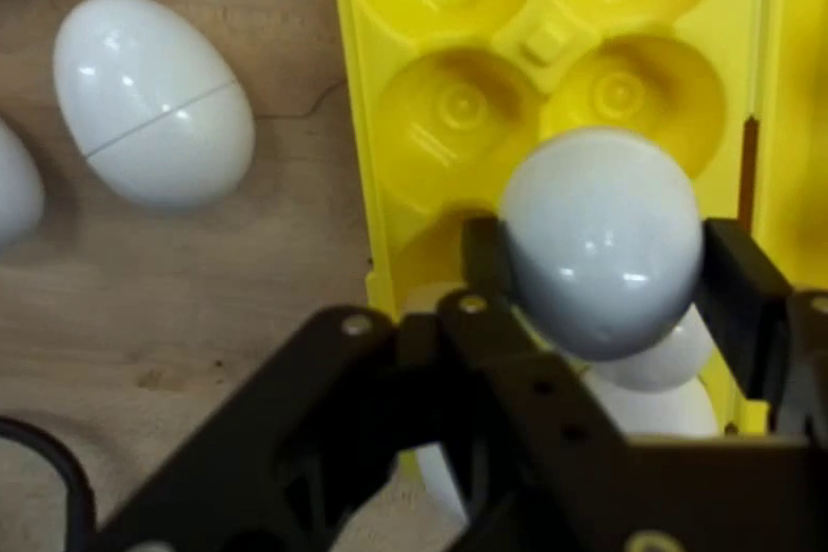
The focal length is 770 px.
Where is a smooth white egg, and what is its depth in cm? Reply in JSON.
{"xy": [602, 222], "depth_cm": 15.2}
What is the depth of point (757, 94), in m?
0.202
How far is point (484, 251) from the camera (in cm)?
14.7
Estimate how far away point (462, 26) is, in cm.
19.7
